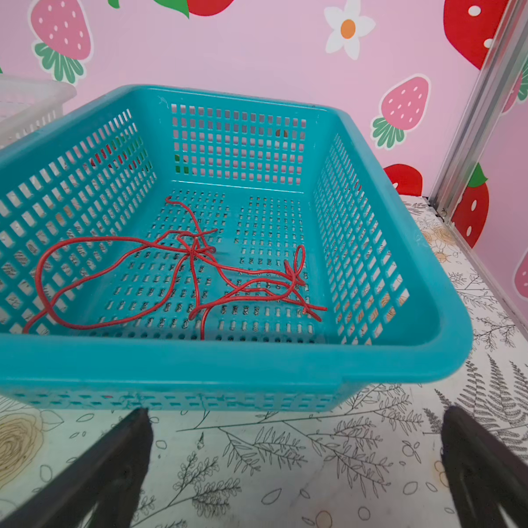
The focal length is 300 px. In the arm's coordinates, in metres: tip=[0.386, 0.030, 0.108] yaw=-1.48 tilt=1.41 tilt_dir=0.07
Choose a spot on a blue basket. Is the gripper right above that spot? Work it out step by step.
Blue basket: pixel (154, 361)
Going straight down, the gripper lands at: (271, 524)
Error right in the picture ~ -0.047 m
Error up in the picture ~ 0.014 m
Picture right, in the arm's axes = (cos(yaw), sin(yaw)) = (cos(-1.48), sin(-1.48)) = (0.091, -0.996)
Picture up, in the arm's axes = (-sin(yaw), cos(yaw)) = (0.996, 0.091)
Move = error right * picture right + error up * picture up = -0.047 * (0.091, -0.996) + 0.014 * (0.996, 0.091) = (0.010, 0.048) m
Target = tip + move = (0.386, 0.030) + (0.010, 0.048) = (0.396, 0.078) m
Distance to move = sqrt(0.010**2 + 0.048**2) = 0.049 m
Lined up (within 0.02 m)? 0.049 >= 0.02, so no
